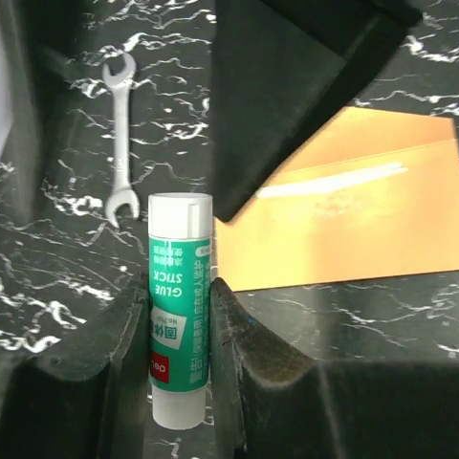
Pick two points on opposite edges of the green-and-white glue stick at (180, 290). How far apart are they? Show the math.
Physical size ≈ 7.4 cm
Opposite edges: (180, 193), (180, 429)
Apparent size = 429 - 193 = 236 px
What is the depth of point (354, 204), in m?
0.368
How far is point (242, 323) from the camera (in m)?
0.098
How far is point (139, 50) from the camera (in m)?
0.519
